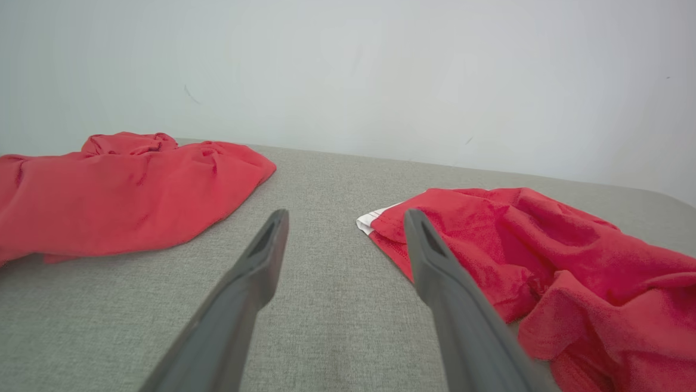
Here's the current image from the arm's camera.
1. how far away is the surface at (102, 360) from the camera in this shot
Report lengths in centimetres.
16.1 centimetres
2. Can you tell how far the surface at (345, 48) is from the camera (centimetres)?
50.4 centimetres
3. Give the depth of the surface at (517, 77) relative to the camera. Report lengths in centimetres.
54.5 centimetres
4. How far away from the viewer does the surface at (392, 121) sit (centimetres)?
57.7 centimetres
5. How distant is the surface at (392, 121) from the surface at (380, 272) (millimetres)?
405 millimetres
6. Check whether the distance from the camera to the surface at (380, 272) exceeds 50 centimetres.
No
